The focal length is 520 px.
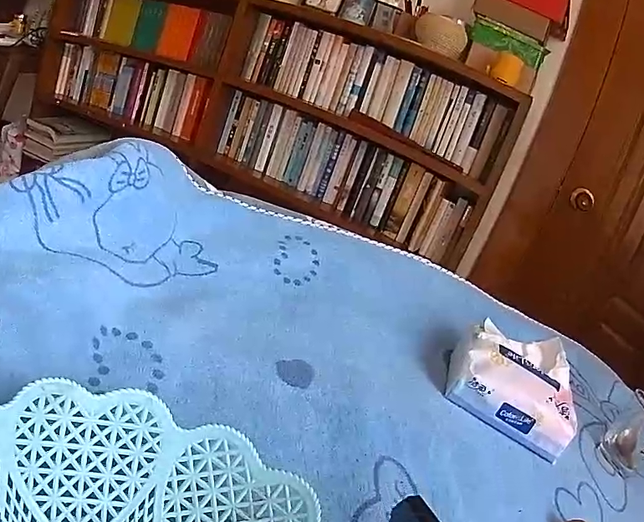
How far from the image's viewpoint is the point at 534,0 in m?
1.168

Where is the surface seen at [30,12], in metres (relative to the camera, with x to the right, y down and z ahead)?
(-1.254, -1.266, 1.964)

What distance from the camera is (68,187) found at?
1.057 ft

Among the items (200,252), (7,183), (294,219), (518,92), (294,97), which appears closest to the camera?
(7,183)

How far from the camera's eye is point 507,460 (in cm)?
38.6

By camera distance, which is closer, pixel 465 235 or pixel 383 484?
pixel 383 484

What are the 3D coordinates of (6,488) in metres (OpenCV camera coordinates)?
(-0.123, 0.088, 0.161)

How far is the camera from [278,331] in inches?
15.79

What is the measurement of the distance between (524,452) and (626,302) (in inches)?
47.98

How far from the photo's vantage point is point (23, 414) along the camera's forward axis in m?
0.171

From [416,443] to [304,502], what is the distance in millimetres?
169

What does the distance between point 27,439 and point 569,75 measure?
1.561 meters

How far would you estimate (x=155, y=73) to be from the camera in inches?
63.52

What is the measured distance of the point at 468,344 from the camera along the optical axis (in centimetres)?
44.7

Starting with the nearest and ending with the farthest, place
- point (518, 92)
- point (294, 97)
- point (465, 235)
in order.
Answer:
point (518, 92) < point (465, 235) < point (294, 97)

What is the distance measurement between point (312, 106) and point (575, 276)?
89.7 centimetres

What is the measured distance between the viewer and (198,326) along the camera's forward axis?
35.9 centimetres

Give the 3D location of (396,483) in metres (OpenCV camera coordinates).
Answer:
(0.053, 0.138, 0.308)

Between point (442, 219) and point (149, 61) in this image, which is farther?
point (149, 61)

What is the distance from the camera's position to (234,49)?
1.450 m

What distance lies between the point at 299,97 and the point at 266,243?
1045 millimetres

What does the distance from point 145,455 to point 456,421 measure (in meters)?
0.279

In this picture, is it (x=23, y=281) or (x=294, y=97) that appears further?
(x=294, y=97)
